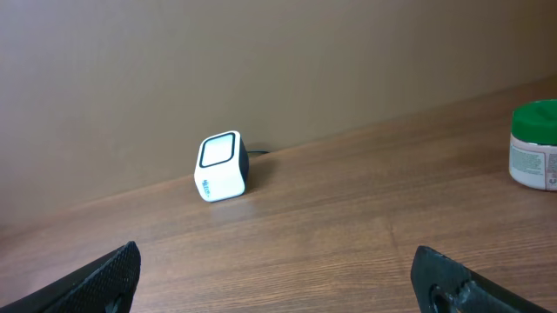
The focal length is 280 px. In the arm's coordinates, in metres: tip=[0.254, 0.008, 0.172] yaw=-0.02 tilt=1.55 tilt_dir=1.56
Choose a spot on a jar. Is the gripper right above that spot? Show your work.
Jar: pixel (533, 157)
Where the gripper would land: below the picture
Error right in the picture ≈ 0.247 m
Error up in the picture ≈ 0.205 m
Picture right, in the arm's axes = (cos(yaw), sin(yaw)) = (cos(-0.02), sin(-0.02)) = (1.000, -0.020)
Picture up, in the arm's axes = (-sin(yaw), cos(yaw)) = (0.020, 1.000)
Move = error right × picture right + error up × picture up = 0.247 × (1.000, -0.020) + 0.205 × (0.020, 1.000) = (0.251, 0.200) m
Goal = tip + move = (0.254, 0.008) + (0.251, 0.200) = (0.505, 0.208) m
Length of the move = √(0.251² + 0.200²) = 0.321 m
Lined up (within 0.02 m)? 0.321 ≥ 0.02, so no
